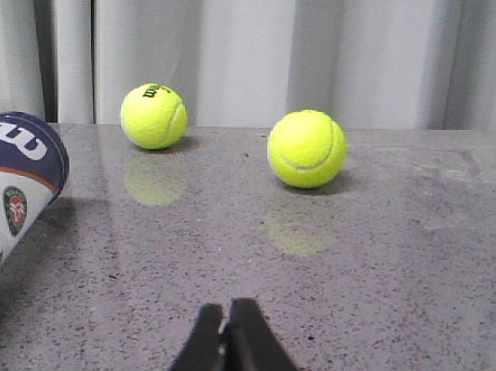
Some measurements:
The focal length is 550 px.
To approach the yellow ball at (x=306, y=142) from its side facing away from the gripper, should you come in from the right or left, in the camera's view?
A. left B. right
B.
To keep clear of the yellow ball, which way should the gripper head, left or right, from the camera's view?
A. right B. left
B.
